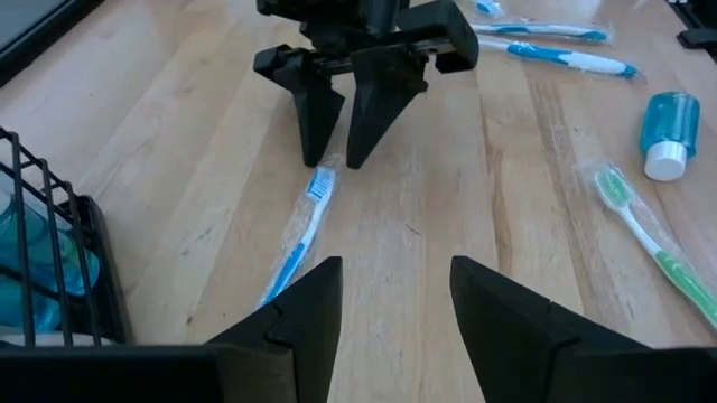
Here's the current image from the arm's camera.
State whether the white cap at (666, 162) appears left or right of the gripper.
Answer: right
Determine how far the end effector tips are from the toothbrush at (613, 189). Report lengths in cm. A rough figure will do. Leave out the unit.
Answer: 21
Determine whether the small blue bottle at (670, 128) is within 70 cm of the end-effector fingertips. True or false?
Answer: True.
